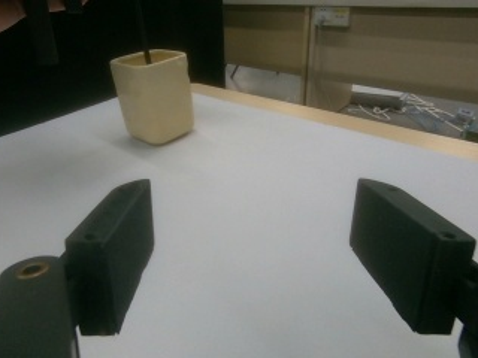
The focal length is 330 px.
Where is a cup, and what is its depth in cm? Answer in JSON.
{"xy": [153, 85], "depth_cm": 39.5}
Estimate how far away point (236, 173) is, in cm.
36.8
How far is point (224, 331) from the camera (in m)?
0.210
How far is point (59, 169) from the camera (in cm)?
39.8
